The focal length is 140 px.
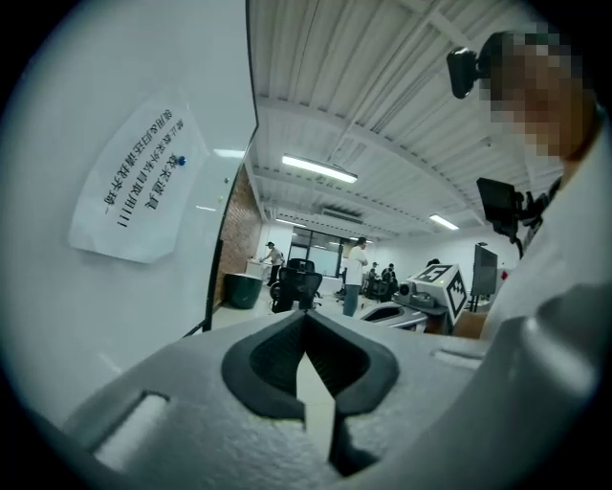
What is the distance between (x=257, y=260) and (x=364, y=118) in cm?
411.0

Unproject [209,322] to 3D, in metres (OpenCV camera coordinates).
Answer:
(-0.386, 0.329, 0.476)

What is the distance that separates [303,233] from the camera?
4403mm

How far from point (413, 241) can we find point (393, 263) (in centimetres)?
97.1

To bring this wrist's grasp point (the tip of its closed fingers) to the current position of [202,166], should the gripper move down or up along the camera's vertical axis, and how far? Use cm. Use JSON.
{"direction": "up", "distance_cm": 24.9}

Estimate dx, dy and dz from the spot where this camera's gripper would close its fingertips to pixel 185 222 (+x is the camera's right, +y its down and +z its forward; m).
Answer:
(-0.298, -0.100, 0.182)

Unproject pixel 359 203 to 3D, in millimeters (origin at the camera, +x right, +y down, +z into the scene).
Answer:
(1328, -950, 3387)

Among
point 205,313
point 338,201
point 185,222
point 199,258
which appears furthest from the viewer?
point 338,201

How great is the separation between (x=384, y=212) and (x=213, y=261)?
3984 mm

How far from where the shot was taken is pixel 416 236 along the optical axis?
3984 millimetres

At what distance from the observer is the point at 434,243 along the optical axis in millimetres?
3473

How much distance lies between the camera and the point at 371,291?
15.094 feet

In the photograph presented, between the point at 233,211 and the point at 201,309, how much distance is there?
85.53 inches

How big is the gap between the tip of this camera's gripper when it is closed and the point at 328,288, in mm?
4453

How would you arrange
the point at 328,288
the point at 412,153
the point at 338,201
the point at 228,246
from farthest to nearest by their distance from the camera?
the point at 328,288 → the point at 338,201 → the point at 228,246 → the point at 412,153

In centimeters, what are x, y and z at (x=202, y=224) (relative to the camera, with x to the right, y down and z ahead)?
(-30.2, -5.1, 36.9)

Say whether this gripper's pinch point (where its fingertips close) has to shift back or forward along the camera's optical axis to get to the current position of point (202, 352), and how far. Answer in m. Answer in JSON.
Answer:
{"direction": "back", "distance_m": 0.066}

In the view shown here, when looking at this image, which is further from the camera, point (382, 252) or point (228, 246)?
point (382, 252)

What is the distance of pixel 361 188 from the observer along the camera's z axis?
9.723 feet

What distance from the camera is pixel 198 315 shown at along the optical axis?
39.0 cm

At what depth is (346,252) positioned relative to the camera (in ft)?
14.427

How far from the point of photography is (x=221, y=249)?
1.702 feet

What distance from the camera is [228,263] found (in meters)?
2.496

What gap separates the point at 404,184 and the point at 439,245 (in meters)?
2.526

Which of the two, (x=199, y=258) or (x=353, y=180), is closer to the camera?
(x=199, y=258)

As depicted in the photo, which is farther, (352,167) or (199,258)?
(352,167)

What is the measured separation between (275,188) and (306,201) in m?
0.941
